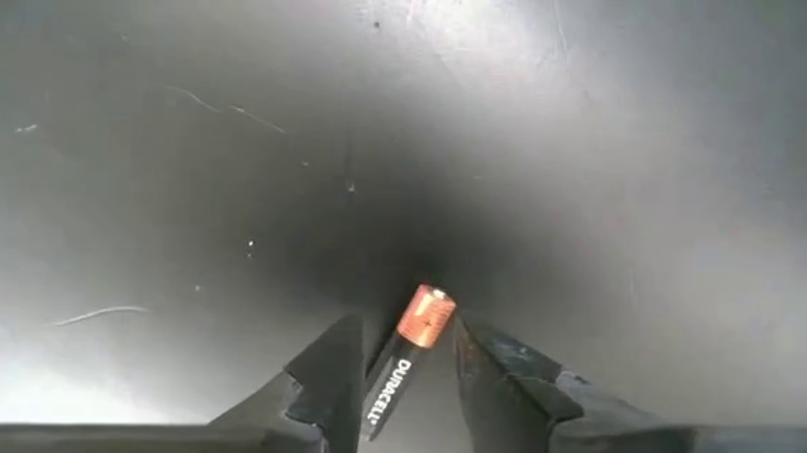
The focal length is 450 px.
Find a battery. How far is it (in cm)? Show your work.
Position in the image: (430, 310)
Opposite edges: (380, 352), (415, 372)
Apparent size = √((415 - 380)² + (372 - 352)²) = 40 px
Actual size ≈ 1.1 cm
Depth = focal length × actual size / apparent size = 450 × 1.1 / 40 = 12.4 cm
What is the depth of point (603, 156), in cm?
12.0
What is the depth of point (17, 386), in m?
0.14
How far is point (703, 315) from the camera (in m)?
0.13
